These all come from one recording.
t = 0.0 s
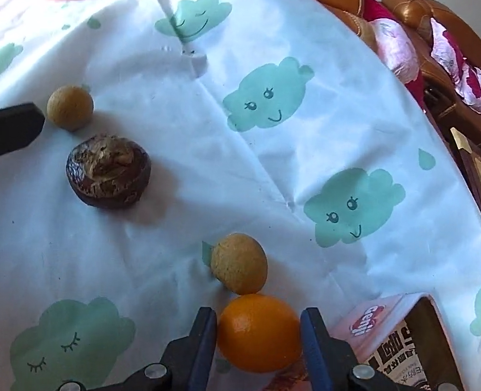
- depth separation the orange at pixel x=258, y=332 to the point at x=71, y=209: 23 mm
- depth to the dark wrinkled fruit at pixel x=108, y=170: 123 mm
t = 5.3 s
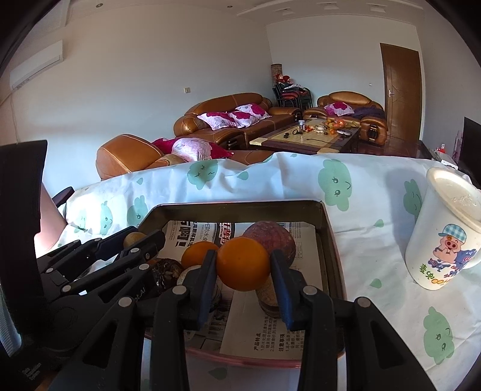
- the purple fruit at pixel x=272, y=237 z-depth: 145 mm
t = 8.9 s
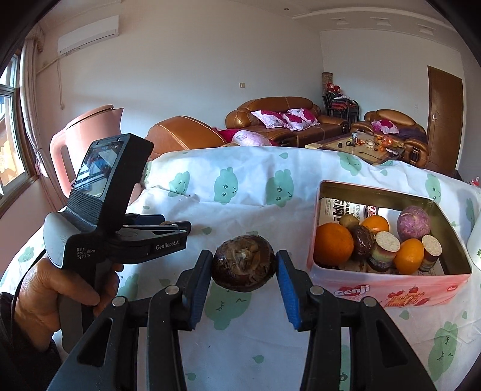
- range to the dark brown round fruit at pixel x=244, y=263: 104 mm
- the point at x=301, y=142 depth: 2158 mm
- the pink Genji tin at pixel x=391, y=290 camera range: 104 mm
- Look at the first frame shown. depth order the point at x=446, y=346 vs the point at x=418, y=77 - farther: The point at x=418, y=77
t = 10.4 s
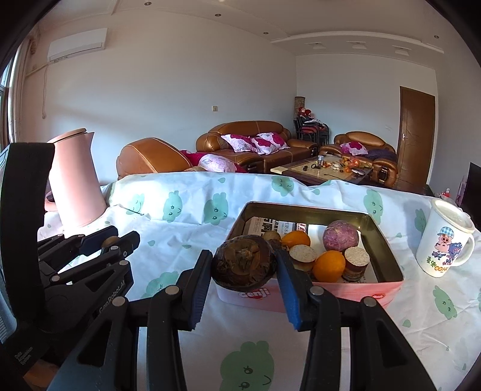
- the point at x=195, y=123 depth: 2489 mm
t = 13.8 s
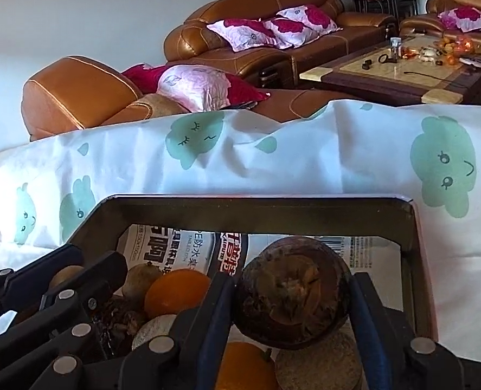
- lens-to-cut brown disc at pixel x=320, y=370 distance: 111 mm
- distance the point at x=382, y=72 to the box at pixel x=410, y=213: 1488 mm
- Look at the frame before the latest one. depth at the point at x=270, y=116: 3531 mm
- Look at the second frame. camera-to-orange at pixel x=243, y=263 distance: 103 mm
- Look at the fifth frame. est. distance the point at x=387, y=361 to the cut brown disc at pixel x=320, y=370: 53 mm
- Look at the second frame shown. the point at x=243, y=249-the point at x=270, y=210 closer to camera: The point at x=243, y=249
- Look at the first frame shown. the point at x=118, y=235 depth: 132 mm
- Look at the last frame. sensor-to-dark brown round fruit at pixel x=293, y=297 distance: 103 mm
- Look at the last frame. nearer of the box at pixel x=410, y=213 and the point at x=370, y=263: The box at pixel x=410, y=213
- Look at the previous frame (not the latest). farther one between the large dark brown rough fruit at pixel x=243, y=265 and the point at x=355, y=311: The large dark brown rough fruit at pixel x=243, y=265
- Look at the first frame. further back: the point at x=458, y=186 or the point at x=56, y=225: The point at x=458, y=186
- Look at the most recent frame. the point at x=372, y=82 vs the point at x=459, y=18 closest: The point at x=372, y=82
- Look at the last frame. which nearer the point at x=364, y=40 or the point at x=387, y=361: The point at x=387, y=361
